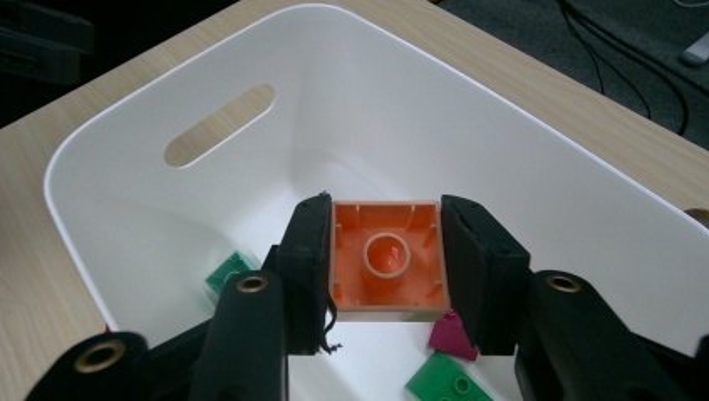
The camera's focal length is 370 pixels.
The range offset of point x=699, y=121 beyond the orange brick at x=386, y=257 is 1.026 m.
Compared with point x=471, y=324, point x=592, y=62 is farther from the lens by 1.195 m.
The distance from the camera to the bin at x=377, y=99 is 0.241 m.
